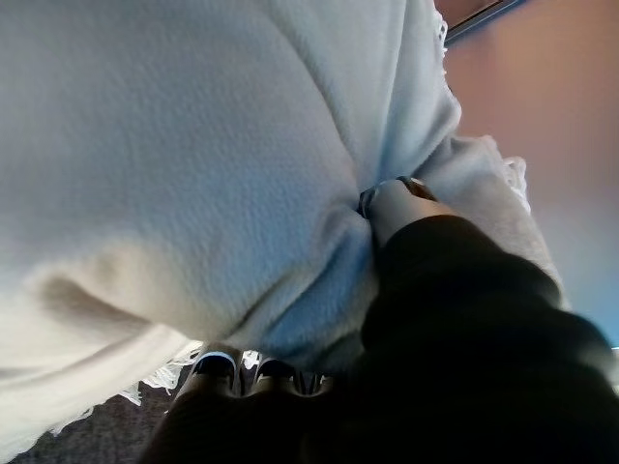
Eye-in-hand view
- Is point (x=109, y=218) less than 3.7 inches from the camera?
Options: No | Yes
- Yes
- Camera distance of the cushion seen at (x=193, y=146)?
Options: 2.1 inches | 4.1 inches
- 2.1 inches
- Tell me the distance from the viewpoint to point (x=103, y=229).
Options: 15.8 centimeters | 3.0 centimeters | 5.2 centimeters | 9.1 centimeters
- 5.2 centimeters
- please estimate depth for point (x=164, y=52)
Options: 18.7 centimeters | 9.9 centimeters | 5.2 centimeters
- 5.2 centimeters
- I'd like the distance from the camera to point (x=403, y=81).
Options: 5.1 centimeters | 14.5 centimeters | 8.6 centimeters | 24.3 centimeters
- 8.6 centimeters
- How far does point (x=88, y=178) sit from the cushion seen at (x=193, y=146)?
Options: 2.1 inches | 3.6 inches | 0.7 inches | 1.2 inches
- 0.7 inches
